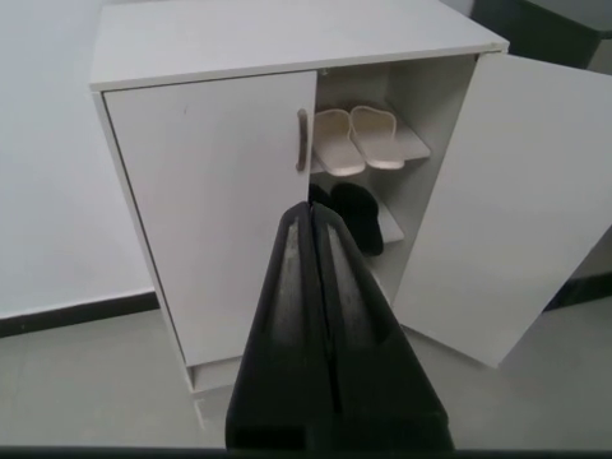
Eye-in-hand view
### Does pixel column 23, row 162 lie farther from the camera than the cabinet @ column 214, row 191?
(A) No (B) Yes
B

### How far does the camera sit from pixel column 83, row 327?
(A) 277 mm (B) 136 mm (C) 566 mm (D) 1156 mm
D

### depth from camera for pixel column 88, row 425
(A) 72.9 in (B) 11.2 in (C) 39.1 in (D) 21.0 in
C

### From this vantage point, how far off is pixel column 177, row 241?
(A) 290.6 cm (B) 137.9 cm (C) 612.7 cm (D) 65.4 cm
D

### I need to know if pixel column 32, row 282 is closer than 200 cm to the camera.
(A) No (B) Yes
B

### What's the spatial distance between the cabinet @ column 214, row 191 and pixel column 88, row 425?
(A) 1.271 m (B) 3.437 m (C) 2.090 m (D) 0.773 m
D

